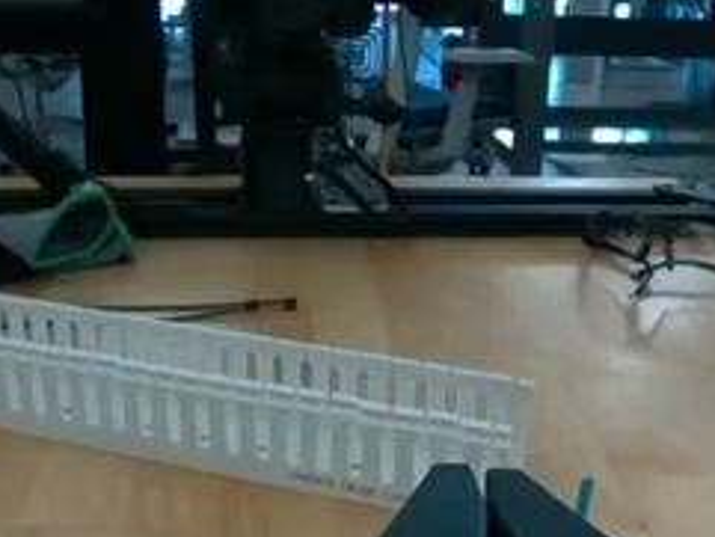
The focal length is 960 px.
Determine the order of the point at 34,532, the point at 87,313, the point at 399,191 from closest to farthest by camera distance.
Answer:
the point at 34,532 < the point at 87,313 < the point at 399,191

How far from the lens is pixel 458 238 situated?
0.75 metres

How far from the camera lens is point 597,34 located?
2675 mm

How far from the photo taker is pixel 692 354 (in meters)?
0.56

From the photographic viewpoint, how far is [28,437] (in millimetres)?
448

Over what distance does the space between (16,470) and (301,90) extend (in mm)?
381

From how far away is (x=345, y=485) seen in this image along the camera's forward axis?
417mm

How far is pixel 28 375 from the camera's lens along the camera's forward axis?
457 mm

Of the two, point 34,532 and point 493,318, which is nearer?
point 34,532

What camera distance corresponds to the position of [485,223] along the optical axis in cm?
76.5

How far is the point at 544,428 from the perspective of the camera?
0.47 metres

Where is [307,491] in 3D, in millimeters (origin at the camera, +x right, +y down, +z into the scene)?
(-22, 97, 417)

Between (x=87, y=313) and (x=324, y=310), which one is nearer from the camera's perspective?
(x=87, y=313)

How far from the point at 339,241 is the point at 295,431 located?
0.32 meters

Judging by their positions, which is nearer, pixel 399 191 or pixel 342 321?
pixel 342 321

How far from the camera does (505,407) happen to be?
429 millimetres

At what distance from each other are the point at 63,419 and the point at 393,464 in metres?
0.16

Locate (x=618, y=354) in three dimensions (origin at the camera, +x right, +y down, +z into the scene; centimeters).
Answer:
(15.1, 5.0, 55.7)

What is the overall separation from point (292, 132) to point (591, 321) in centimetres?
27.1

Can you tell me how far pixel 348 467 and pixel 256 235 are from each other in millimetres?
342

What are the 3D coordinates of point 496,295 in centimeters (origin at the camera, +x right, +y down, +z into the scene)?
(9.1, 1.8, 63.4)

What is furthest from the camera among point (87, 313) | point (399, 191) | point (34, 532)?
point (399, 191)

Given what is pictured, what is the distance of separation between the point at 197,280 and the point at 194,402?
21.5 cm
